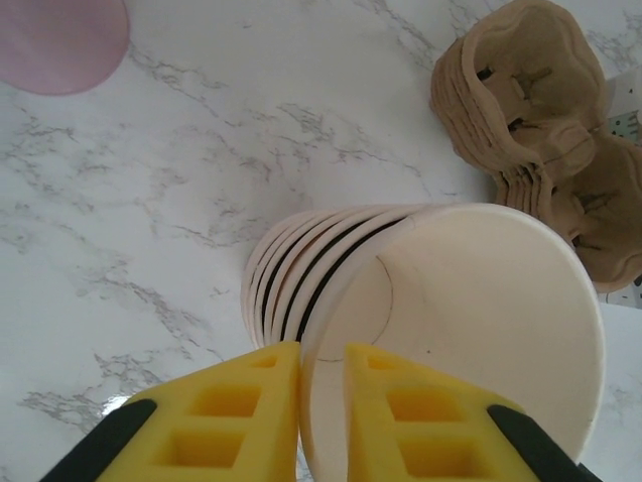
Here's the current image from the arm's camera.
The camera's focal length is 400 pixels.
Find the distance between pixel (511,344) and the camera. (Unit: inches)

5.5 inches.

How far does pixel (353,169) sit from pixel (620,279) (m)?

0.214 meters.

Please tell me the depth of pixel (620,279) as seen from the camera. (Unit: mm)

283 millimeters.

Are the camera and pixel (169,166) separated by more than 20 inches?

No.

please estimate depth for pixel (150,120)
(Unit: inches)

11.5 inches.

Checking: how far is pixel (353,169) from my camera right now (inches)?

12.9 inches.

